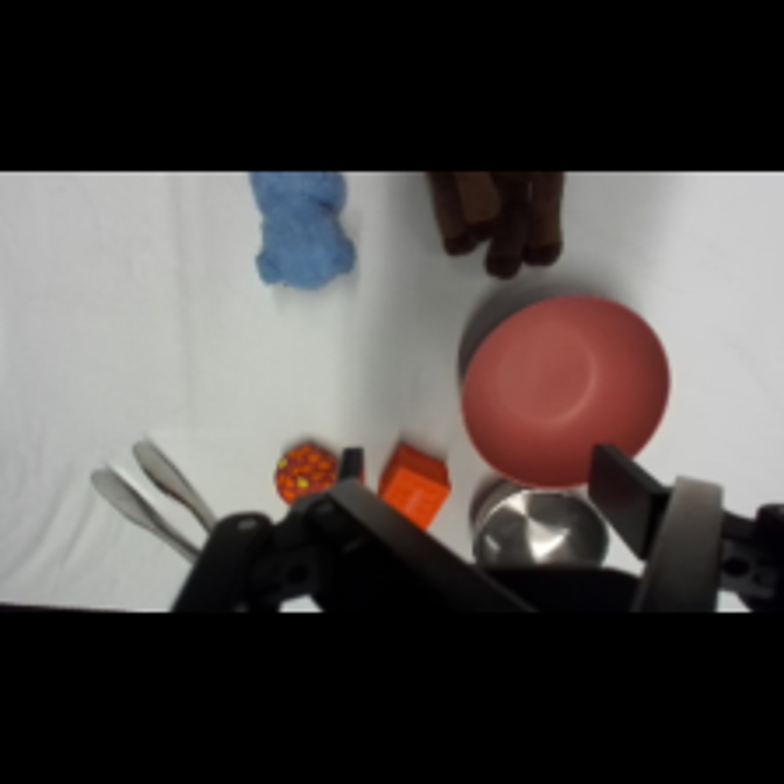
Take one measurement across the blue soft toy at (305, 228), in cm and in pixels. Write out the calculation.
Actual span: about 5.8 cm
Edges: (264, 232), (337, 226)
Span in the image = sqrt((337 - 264)^2 + (232 - 226)^2) = 73 px
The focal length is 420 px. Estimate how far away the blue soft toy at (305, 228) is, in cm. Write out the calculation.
Depth = focal length * actual span / span in the image = 420 * 5.8 / 73 = 33.4 cm
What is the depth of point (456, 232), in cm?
35.5
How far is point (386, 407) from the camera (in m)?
0.435
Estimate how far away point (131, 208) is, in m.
0.378
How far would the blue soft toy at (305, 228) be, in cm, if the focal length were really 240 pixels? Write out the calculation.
Depth = focal length * actual span / span in the image = 240 * 5.8 / 73 = 19.1 cm
